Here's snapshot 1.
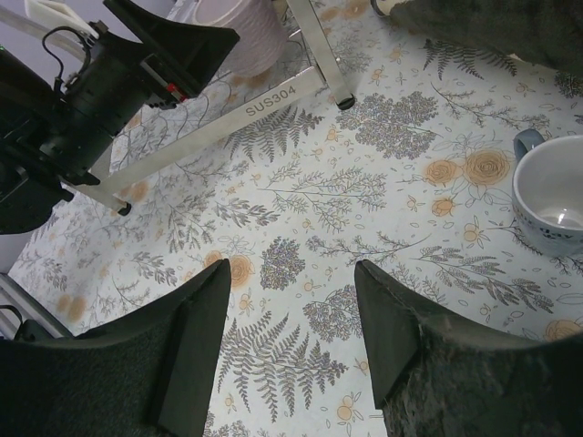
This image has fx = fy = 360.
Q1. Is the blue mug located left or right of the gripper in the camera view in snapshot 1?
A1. Right.

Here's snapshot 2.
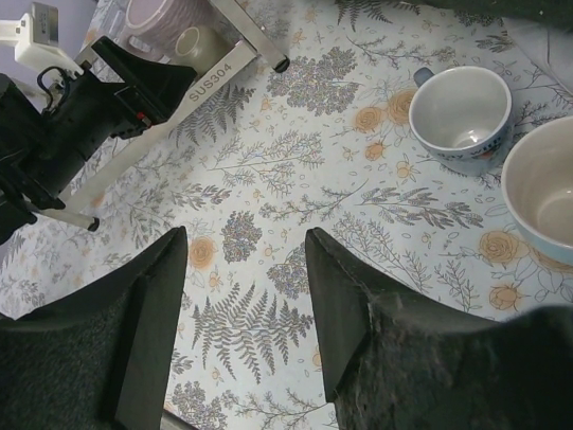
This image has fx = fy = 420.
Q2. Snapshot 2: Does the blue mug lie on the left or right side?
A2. Right.

